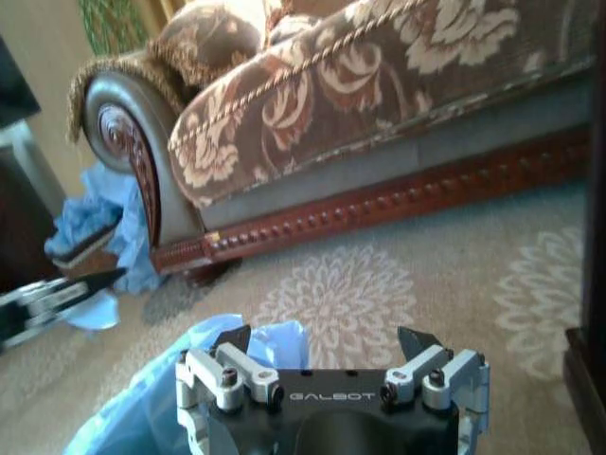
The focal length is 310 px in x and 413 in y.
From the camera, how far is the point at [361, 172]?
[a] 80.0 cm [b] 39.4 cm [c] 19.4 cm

a

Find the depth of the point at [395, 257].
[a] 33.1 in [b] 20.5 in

a

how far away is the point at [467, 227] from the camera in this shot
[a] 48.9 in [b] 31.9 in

b

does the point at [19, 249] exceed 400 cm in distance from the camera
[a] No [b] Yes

a

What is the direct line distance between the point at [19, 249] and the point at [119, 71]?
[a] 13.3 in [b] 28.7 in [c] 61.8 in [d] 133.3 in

c

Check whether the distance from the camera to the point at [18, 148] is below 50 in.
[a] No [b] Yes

a

